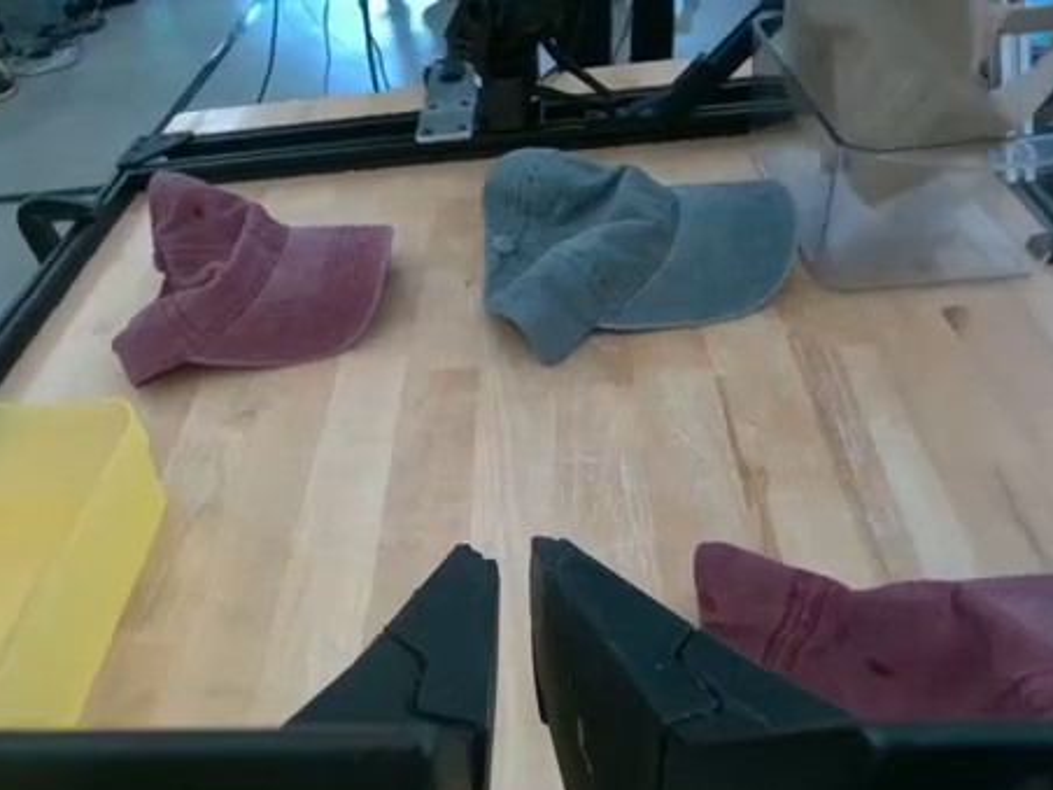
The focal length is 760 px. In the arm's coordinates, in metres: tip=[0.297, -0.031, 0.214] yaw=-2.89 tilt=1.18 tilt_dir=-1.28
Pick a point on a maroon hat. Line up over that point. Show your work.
Maroon hat: at (1021, 649)
Spot straight below the gripper: below the image
Offset right in the image ≈ 0.169 m
Offset up in the image ≈ 0.065 m
Image right, in the arm's axes = (cos(yaw), sin(yaw)) = (cos(-2.89), sin(-2.89)) = (-0.969, -0.249)
Image up, in the arm's axes = (-sin(yaw), cos(yaw)) = (0.249, -0.969)
Move = offset right × image right + offset up × image up = 0.169 × (-0.969, -0.249) + 0.065 × (0.249, -0.969) = (-0.148, -0.105) m
Goal = tip + move = (0.297, -0.031) + (-0.148, -0.105) = (0.149, -0.136) m
Length of the move = √((-0.148)² + (-0.105)²) = 0.181 m
Lined up to begin with (within 0.02 m)? 0.181 ≥ 0.02, so no
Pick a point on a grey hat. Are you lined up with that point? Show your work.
Grey hat: at (623, 255)
Spot straight below the gripper: below the image
Offset right in the image ≈ 0.091 m
Offset up in the image ≈ 0.351 m
Image right, in the arm's axes = (cos(yaw), sin(yaw)) = (cos(-2.89), sin(-2.89)) = (-0.969, -0.249)
Image up, in the arm's axes = (-sin(yaw), cos(yaw)) = (0.249, -0.969)
Move = offset right × image right + offset up × image up = 0.091 × (-0.969, -0.249) + 0.351 × (0.249, -0.969) = (-0.001, -0.363) m
Goal = tip + move = (0.297, -0.031) + (-0.001, -0.363) = (0.296, -0.394) m
Length of the move = √((-0.001)² + (-0.363)²) = 0.363 m
Lined up (within 0.02 m)? 0.363 ≥ 0.02, so no
